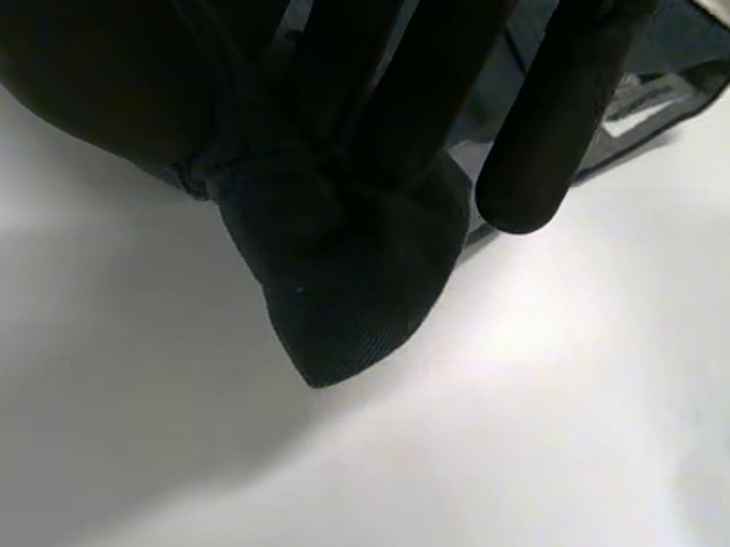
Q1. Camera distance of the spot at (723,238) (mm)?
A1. Depth: 398 mm.

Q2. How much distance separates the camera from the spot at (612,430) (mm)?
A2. Roughly 271 mm.

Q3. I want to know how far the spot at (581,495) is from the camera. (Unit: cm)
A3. Approximately 24.7 cm.

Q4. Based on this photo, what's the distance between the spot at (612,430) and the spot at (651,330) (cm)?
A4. 6.4 cm or so.

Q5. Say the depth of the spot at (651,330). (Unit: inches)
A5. Looks like 12.4 in.

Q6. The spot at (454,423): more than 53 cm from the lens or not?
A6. no

